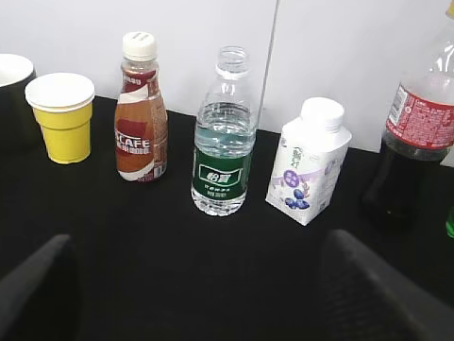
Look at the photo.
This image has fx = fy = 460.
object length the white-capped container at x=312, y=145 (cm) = 12
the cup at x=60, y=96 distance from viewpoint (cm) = 49
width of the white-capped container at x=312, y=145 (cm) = 7
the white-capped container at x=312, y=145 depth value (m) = 0.43
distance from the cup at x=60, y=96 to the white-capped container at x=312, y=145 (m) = 0.27
